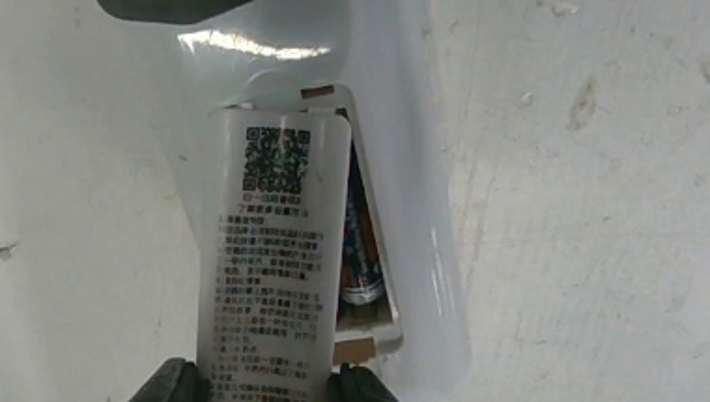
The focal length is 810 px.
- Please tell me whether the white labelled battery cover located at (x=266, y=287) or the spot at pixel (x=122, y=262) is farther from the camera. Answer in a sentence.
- Checking the white labelled battery cover located at (x=266, y=287) against the spot at pixel (x=122, y=262), the farther from the camera turns out to be the spot at pixel (x=122, y=262).
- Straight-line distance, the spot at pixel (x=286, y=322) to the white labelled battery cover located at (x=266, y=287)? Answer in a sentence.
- The estimated distance from the white labelled battery cover located at (x=266, y=287) to the spot at pixel (x=286, y=322) is 0.7 centimetres.
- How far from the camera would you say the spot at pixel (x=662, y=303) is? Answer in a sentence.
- The camera sees the spot at pixel (x=662, y=303) at a depth of 18.4 centimetres.
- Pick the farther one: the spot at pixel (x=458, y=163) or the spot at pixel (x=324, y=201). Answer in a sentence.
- Of the spot at pixel (x=458, y=163) and the spot at pixel (x=324, y=201), the more remote from the camera is the spot at pixel (x=458, y=163).
